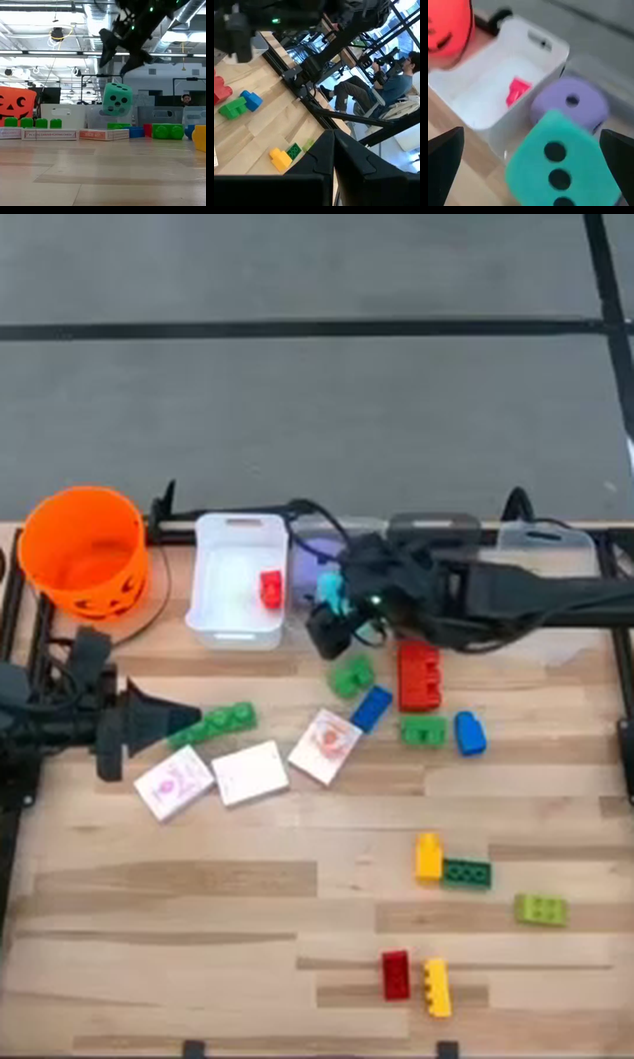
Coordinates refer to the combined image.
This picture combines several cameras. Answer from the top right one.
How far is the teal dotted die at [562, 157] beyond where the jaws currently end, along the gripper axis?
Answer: 0.026 m
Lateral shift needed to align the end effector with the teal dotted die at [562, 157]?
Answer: 0.026 m to the right
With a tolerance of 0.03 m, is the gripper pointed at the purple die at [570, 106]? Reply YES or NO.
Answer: NO
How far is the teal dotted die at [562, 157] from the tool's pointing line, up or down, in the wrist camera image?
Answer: 0.035 m down
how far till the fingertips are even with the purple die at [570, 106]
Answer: 0.124 m
